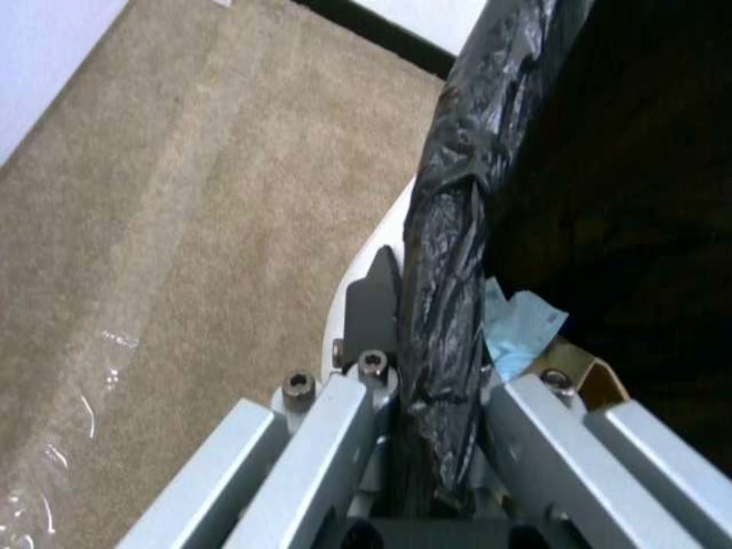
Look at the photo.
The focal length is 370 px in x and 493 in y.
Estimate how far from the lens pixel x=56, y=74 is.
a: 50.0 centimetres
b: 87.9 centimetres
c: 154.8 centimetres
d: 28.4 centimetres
a
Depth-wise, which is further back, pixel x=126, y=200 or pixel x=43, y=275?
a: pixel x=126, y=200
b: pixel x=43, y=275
a
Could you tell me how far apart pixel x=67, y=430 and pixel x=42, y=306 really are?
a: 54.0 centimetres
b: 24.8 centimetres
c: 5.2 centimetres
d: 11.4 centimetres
d
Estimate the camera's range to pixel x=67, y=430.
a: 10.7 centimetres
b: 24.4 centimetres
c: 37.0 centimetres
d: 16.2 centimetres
c
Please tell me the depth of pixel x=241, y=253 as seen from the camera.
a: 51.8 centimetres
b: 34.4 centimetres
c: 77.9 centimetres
a
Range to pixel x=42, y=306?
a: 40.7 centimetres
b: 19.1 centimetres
a
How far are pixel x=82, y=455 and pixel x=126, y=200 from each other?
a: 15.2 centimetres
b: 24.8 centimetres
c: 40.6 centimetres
b
